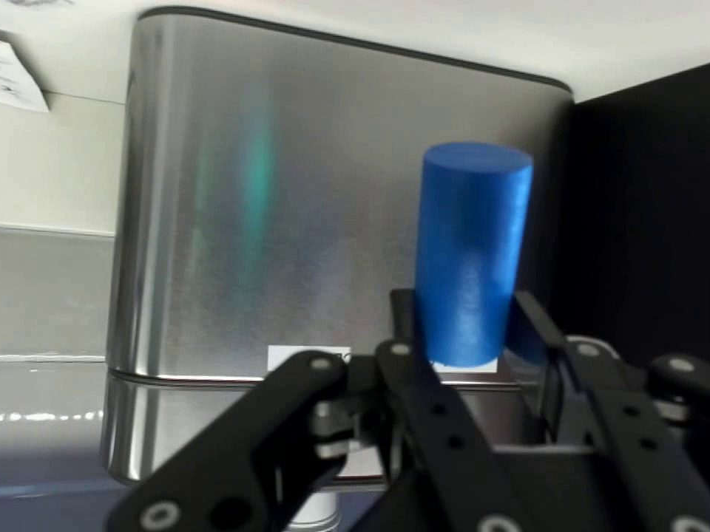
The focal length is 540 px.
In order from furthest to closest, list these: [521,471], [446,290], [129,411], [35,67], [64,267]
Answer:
[64,267] > [35,67] > [129,411] > [446,290] > [521,471]

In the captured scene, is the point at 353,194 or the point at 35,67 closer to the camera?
the point at 353,194

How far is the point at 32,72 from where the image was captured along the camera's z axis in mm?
367

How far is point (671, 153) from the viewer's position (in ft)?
0.86

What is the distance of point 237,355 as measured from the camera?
249 mm

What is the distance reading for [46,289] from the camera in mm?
430

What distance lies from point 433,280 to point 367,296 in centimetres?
11.7

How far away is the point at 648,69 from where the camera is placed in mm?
263

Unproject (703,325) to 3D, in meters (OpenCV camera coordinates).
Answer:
(0.157, 0.027, 0.243)

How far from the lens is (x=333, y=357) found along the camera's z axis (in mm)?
122

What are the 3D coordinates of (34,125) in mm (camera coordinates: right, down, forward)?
(-241, -106, 412)

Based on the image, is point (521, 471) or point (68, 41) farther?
point (68, 41)

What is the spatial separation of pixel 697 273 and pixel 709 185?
41mm

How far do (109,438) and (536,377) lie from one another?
0.654ft

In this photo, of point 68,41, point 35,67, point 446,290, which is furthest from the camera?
point 35,67

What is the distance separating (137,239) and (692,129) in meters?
0.26

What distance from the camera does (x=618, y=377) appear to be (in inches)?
4.50

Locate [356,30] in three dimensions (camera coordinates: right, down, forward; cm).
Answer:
(0.1, -10.9, 25.2)

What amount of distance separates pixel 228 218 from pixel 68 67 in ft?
0.63

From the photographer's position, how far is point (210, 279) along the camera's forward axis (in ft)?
0.81

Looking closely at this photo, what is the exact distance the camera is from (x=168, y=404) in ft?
0.80

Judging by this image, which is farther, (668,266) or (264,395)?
(668,266)

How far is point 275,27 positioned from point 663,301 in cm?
22.5
